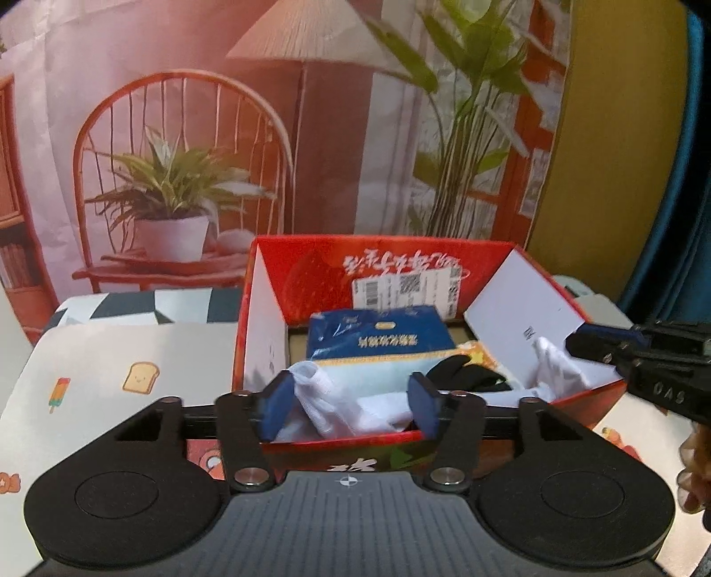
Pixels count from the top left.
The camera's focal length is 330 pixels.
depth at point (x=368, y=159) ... 0.483 m
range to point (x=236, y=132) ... 0.415 m
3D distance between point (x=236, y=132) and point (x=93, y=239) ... 0.318 m
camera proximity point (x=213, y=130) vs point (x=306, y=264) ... Point (x=306, y=264)
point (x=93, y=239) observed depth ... 0.447 m
